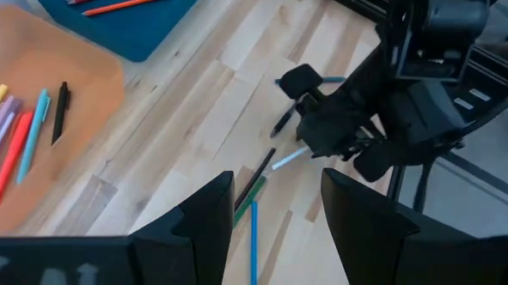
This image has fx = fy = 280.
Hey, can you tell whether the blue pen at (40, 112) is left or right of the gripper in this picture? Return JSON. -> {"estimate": "left"}
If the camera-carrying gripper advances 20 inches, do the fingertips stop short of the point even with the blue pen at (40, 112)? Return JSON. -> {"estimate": false}
